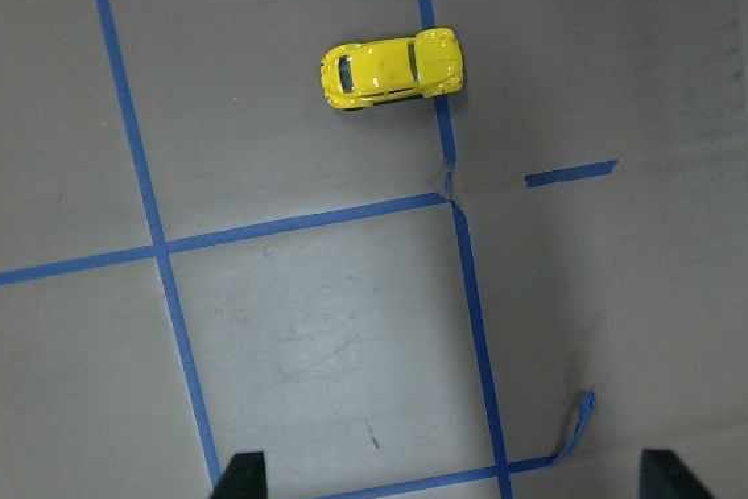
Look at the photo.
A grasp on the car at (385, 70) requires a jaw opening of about 1.7 in.
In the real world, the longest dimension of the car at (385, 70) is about 4.2 in.
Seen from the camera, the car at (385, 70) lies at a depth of 17.2 in.
